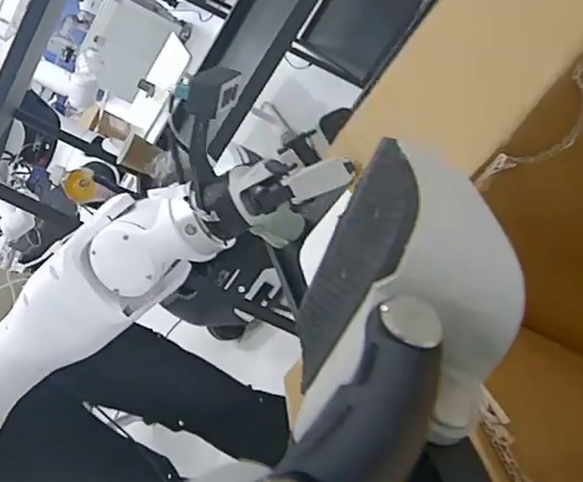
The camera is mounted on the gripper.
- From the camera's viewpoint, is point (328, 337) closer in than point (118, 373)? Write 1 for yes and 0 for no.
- 1
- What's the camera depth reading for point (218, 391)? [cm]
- 107.6 centimeters
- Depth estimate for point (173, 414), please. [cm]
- 102.0 centimeters
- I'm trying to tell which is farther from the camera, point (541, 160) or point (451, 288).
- point (541, 160)
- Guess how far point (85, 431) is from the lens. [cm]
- 89.7 centimeters
